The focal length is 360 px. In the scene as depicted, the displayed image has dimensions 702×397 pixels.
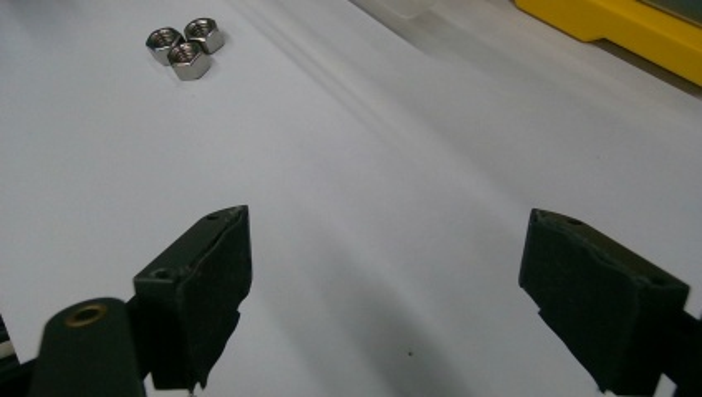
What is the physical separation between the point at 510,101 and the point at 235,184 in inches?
6.15

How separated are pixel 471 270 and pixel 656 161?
0.109 metres

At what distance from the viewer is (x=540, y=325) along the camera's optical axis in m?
0.146

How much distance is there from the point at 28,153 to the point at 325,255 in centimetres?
19.6

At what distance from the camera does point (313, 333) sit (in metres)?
0.153

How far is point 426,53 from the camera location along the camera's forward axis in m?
0.220

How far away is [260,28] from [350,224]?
0.522 ft

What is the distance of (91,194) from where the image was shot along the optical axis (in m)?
0.197

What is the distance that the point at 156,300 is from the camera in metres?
0.063

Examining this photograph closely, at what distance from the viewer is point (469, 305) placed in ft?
0.499

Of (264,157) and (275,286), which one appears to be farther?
(264,157)

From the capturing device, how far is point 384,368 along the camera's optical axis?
14.5 cm

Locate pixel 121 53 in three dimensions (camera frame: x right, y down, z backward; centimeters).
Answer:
(-15.9, -10.0, -24.8)

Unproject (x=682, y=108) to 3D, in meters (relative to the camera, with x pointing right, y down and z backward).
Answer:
(0.173, -0.047, -0.186)

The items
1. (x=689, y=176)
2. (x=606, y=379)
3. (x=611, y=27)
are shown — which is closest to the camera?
(x=606, y=379)

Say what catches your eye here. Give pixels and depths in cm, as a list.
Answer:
- nuts [187, 47]: 22.6 cm

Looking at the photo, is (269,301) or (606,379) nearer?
(606,379)

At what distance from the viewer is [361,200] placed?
0.179 meters
